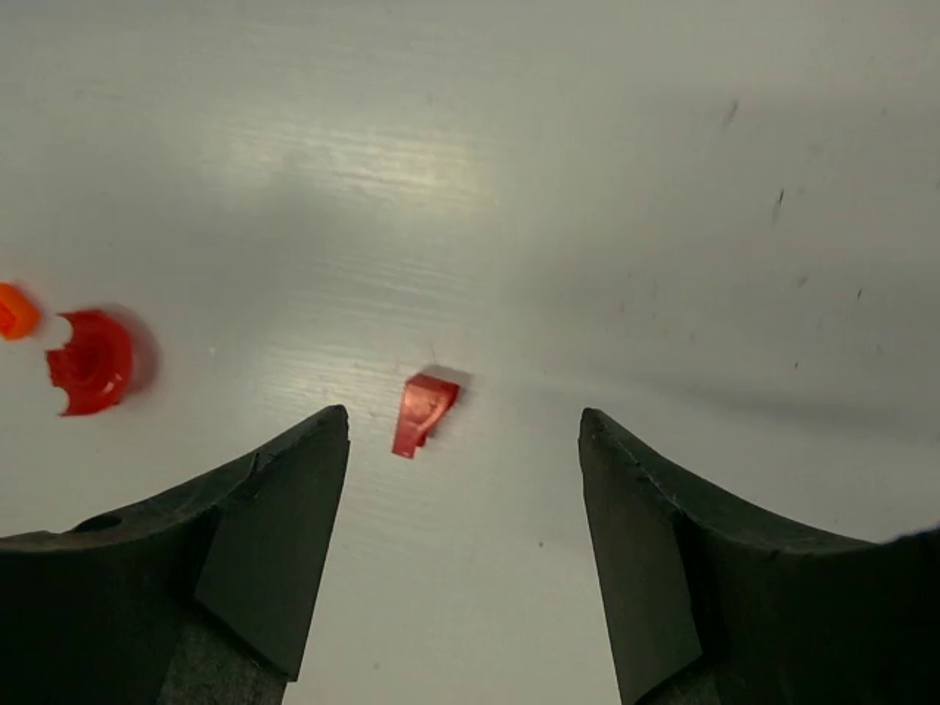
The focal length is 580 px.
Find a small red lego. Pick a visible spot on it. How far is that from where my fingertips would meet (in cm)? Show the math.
Where the fingertips would meet: pixel (460, 421), depth ≈ 14.9 cm
Small red lego: pixel (423, 413), depth ≈ 23.1 cm
Forward = object depth − fingertip depth = 23.1 − 14.9 = 8.2 cm
Right of the fingertips ≈ -1.8 cm
Down from the fingertips ≈ 0.7 cm
Total distance = √(forward² + right² + down²) = √(8.2² + (-1.8)² + 0.7²) = 8.4 cm
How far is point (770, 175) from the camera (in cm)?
20.4
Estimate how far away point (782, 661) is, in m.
0.054
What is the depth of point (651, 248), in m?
0.217
